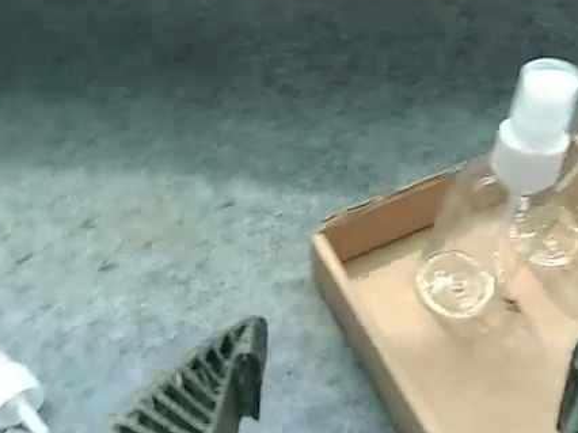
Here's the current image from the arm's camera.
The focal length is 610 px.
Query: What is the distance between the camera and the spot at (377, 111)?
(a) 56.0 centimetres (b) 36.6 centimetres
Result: (b) 36.6 centimetres
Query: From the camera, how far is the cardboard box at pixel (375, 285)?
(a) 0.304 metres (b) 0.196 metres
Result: (a) 0.304 metres
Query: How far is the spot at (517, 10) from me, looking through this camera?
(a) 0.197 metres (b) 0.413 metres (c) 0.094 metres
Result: (b) 0.413 metres
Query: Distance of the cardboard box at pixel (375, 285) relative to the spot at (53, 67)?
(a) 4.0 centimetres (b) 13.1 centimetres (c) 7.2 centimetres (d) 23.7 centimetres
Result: (d) 23.7 centimetres
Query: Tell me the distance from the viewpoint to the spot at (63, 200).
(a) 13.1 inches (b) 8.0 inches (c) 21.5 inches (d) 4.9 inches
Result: (a) 13.1 inches
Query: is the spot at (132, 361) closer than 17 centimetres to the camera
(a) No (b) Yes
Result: (a) No
